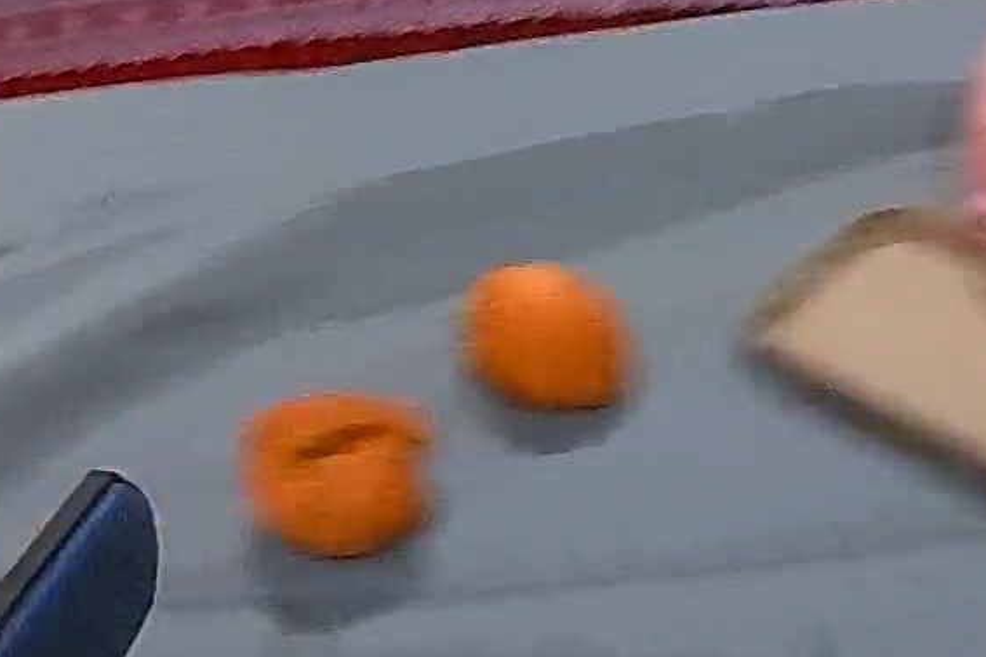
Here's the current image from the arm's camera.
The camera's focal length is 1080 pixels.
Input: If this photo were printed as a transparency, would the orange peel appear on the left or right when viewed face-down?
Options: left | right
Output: right
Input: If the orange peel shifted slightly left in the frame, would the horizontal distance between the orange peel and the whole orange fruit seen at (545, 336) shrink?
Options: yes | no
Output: no
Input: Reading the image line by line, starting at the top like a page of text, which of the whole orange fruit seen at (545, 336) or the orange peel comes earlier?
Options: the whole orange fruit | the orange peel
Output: the whole orange fruit
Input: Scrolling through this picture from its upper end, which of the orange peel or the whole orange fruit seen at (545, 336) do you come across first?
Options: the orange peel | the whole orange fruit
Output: the whole orange fruit
